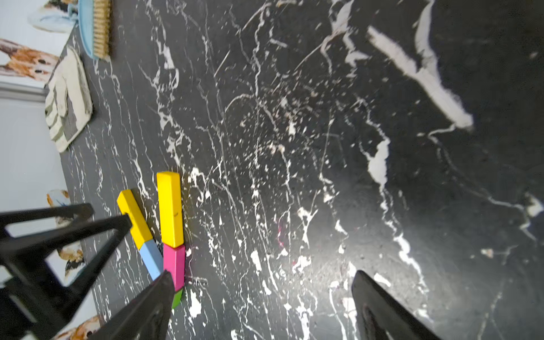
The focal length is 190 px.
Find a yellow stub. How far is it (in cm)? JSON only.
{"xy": [169, 186], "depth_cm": 23.8}
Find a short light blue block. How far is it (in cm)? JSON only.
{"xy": [150, 253], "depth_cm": 28.7}
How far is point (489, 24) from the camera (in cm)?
9.7
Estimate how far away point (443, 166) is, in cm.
11.3
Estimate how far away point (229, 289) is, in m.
0.227
